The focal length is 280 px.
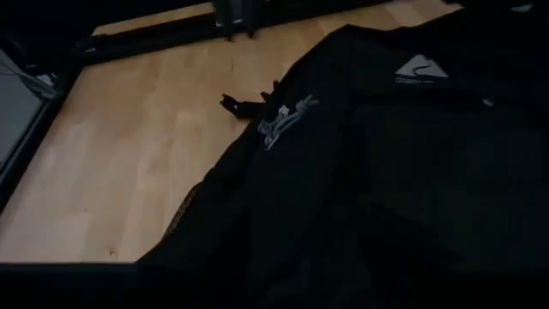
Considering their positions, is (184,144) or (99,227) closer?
(99,227)

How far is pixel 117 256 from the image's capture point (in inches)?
11.35

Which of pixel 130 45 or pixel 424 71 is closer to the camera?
pixel 424 71

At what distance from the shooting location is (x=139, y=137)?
0.40 metres

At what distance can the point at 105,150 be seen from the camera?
1.292ft

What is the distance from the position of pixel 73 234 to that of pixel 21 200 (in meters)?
0.11

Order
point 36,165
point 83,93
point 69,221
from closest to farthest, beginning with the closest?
1. point 69,221
2. point 36,165
3. point 83,93

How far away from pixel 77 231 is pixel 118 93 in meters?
0.26

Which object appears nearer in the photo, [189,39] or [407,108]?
[407,108]

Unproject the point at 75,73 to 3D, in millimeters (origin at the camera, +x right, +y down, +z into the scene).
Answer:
(-396, -166, 540)

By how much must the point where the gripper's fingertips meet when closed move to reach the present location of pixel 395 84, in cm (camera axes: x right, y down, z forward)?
(11.6, -9.7, 18.4)

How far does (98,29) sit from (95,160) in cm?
47.7

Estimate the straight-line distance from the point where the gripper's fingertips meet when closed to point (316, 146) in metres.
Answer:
0.15

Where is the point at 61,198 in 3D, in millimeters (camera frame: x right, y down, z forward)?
(-274, 52, 350)

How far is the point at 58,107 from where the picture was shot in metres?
0.48

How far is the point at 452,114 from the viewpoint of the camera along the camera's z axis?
0.27m

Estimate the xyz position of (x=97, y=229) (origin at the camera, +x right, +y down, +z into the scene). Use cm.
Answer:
(-20.4, 8.2, 31.3)

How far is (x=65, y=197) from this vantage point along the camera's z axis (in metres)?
0.35

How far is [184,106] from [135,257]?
233 millimetres

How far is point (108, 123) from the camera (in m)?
0.43

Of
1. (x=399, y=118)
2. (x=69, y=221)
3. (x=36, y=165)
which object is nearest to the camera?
(x=399, y=118)

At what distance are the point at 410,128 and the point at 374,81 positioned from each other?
7.0cm

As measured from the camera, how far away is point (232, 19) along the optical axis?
540mm

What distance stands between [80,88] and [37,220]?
280mm

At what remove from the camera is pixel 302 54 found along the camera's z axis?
470 millimetres

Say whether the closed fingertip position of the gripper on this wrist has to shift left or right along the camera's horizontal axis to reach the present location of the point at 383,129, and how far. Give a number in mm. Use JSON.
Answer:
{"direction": "right", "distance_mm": 93}

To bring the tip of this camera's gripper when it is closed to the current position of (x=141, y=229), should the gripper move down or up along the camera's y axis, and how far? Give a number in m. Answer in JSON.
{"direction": "down", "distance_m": 0.060}
